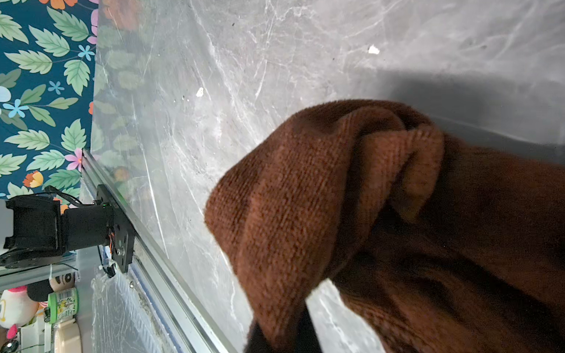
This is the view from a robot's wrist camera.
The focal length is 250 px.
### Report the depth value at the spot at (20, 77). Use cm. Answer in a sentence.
Looking through the camera, the spot at (20, 77) is about 52 cm away.

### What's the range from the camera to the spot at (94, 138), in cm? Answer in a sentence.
Seen from the camera, the spot at (94, 138) lies at a depth of 57 cm.

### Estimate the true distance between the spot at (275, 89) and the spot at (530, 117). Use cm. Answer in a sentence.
The estimated distance from the spot at (530, 117) to the spot at (275, 89) is 13 cm.

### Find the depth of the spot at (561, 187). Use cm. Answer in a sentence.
The spot at (561, 187) lies at roughly 8 cm from the camera.

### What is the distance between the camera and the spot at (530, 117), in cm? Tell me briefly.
The depth of the spot at (530, 117) is 9 cm.

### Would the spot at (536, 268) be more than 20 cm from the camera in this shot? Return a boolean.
False

